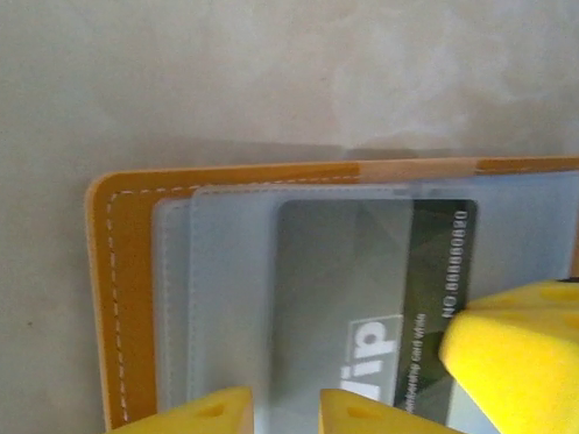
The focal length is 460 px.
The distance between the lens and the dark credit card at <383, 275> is 10.7 cm.
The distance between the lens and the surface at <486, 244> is 12.5 cm.
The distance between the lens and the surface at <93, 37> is 7.6 cm.
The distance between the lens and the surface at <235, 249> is 8.7 cm.
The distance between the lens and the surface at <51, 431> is 8.1 cm.
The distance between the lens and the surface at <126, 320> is 8.1 cm.
